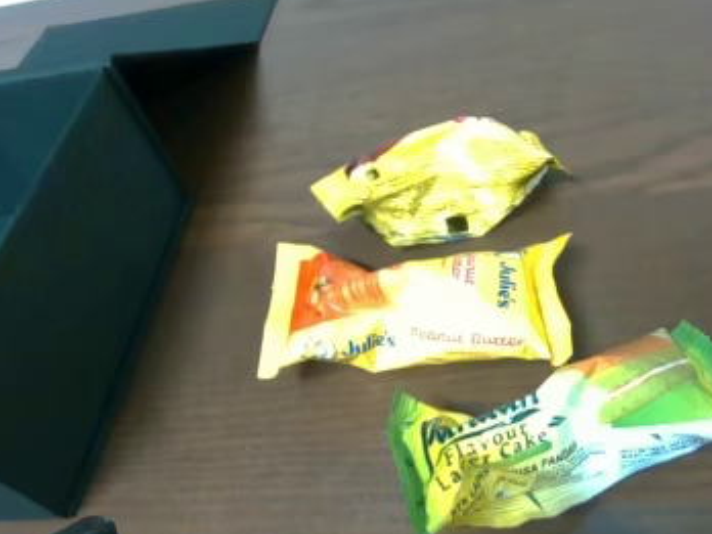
| the yellow packet located at (440, 176) or the green packet located at (575, 428) in front | The green packet. |
| the yellow packet located at (440, 176) physical width | 2.1 in. |
| straight-line distance the yellow-orange packet located at (424, 301) to the yellow packet located at (440, 176) | 2.7 in. |
| the yellow packet located at (440, 176) overall length | 3.4 in. |
